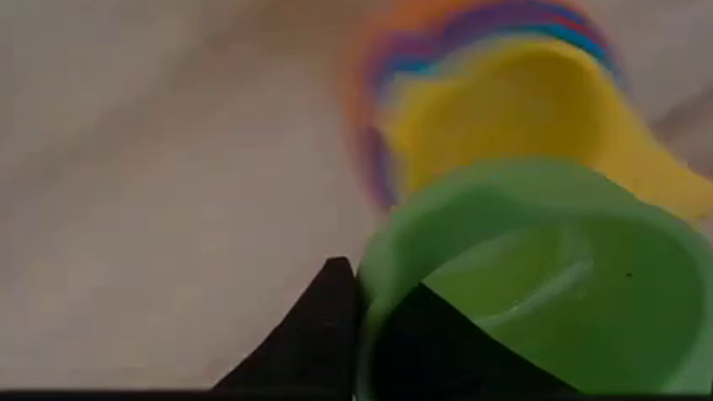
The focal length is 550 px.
more distant of the spot at (702, 125) / the spot at (398, 21): the spot at (702, 125)
more distant of the spot at (412, 282) / the spot at (255, 17): the spot at (255, 17)
distance camera to the spot at (98, 233): 216 mm
the spot at (676, 4) observed depth: 221 mm
sensor-to-spot at (181, 305) distance: 244 mm
direct distance the spot at (412, 282)–the spot at (676, 4): 196 mm
spatial distance the spot at (702, 125) to the spot at (98, 233): 268 mm
